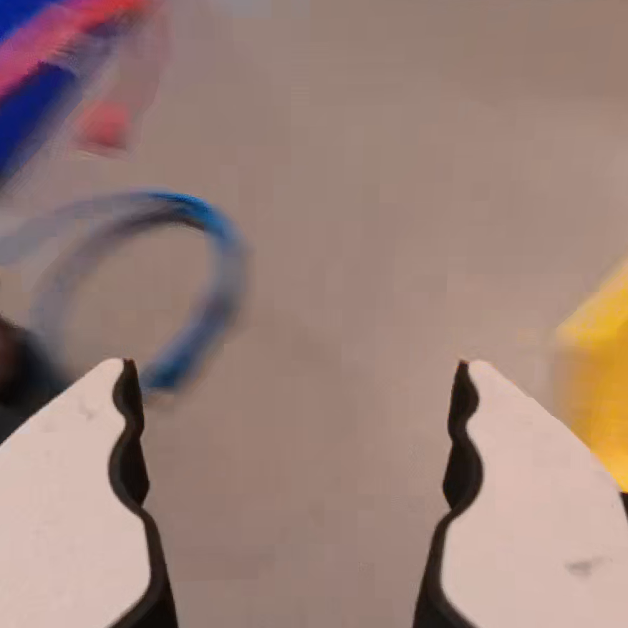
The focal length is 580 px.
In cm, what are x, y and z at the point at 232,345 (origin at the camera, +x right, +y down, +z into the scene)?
(-4.8, 2.2, 33.7)

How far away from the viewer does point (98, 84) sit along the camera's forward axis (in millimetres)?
544

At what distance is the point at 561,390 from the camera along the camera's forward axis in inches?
9.89

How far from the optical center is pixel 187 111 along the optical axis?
46.8 centimetres

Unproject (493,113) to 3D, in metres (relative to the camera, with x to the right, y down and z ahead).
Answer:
(0.099, -0.106, 0.344)

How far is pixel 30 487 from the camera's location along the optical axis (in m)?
0.084

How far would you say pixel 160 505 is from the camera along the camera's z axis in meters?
0.303

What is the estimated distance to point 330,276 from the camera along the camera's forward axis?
334 millimetres

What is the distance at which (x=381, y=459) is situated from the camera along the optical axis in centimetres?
26.7

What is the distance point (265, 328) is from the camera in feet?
1.097

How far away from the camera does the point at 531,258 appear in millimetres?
289
